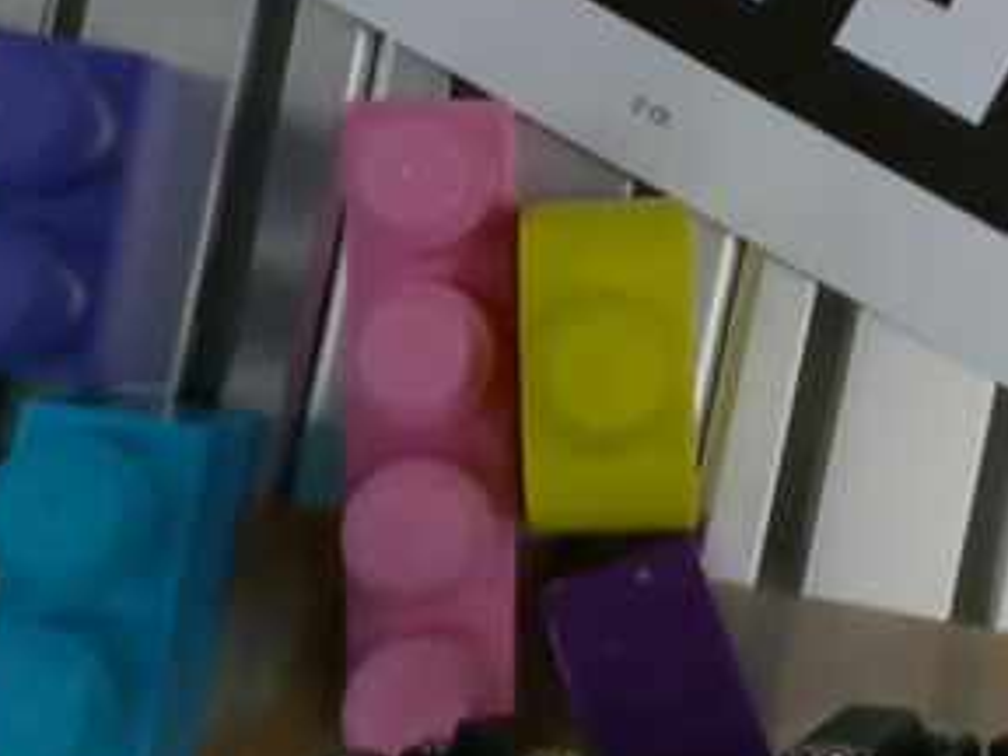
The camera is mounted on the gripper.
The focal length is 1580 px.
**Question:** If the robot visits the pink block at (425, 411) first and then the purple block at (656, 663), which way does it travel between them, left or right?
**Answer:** right

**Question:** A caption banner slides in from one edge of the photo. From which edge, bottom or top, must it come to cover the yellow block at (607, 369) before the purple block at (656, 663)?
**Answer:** top

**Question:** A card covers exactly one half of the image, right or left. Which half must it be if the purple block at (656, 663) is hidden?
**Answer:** right

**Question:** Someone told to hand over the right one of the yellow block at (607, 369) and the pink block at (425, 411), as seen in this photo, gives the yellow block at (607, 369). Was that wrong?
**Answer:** no

